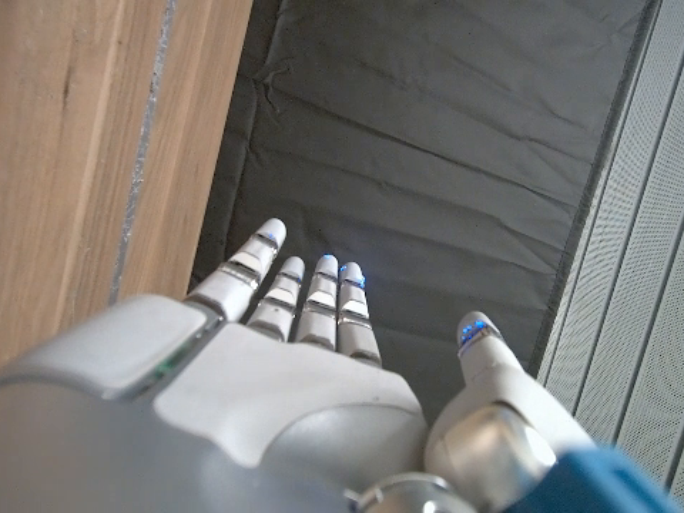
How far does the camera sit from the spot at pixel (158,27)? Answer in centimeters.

~37.6 centimeters

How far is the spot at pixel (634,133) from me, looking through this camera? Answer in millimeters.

~1394 millimeters

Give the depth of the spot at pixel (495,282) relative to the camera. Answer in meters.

~0.717 meters

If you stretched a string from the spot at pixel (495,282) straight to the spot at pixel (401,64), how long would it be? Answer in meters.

~0.487 meters

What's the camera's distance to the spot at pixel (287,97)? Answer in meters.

~0.657 meters

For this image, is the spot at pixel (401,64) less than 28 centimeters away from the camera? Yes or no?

no

